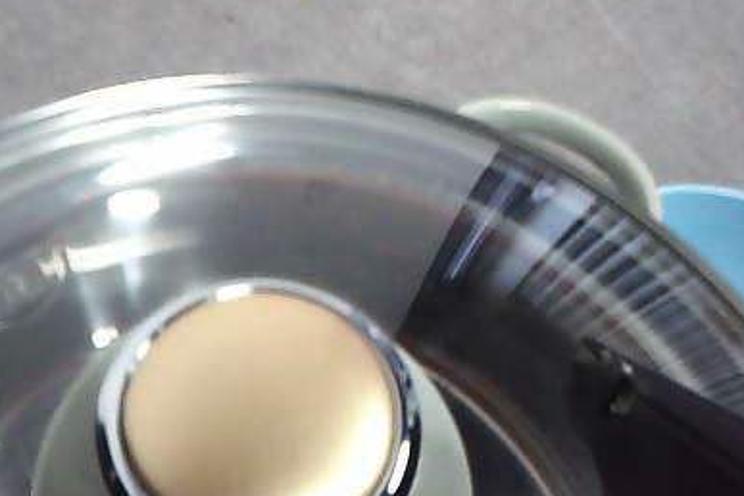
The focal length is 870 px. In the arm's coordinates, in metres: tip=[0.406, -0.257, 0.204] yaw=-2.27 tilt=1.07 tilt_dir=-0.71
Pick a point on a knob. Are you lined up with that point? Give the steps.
Knob: at (260, 446)
Going straight down, the gripper lands at: (283, 372)
Error right in the picture ≈ -0.003 m
Error up in the picture ≈ -0.015 m
Picture right, in the arm's axes = (cos(yaw), sin(yaw)) = (cos(-2.27), sin(-2.27)) = (-0.644, -0.765)
Picture up, in the arm's axes = (-sin(yaw), cos(yaw)) = (0.765, -0.644)
Move = error right × picture right + error up × picture up = -0.003 × (-0.644, -0.765) + (-0.015) × (0.765, -0.644) = (-0.010, 0.012) m
Target = tip + move = (0.406, -0.257) + (-0.010, 0.012) = (0.396, -0.245) m
Distance to move = √((-0.010)² + 0.012²) = 0.016 m
Lined up (within 0.02 m)? 0.016 < 0.02, so yes
